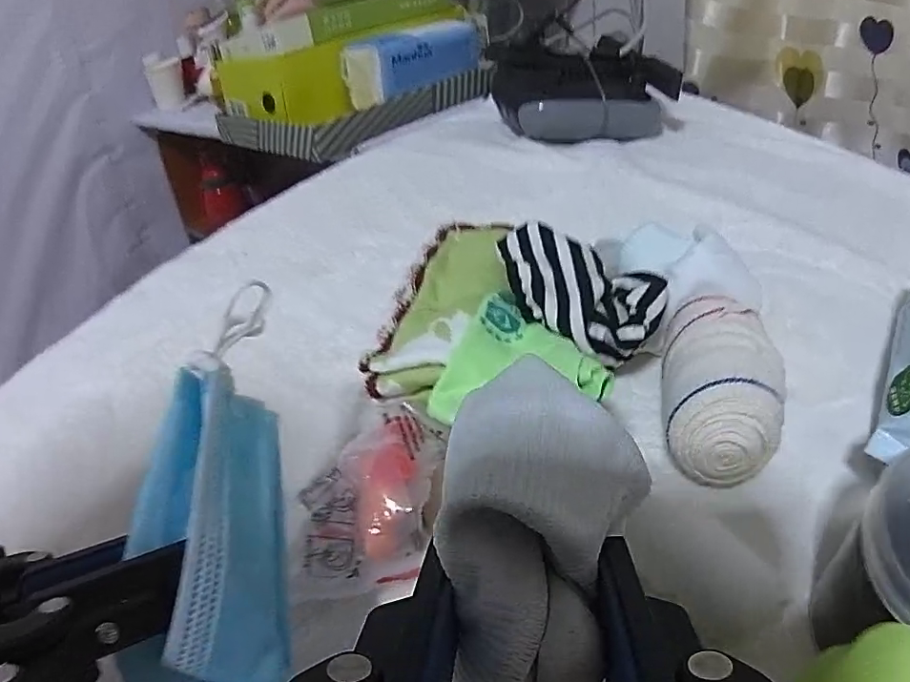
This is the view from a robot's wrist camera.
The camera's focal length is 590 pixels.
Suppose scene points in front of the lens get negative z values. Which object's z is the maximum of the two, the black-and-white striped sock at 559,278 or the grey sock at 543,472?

the grey sock

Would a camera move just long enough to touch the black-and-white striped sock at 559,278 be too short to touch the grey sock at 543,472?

no

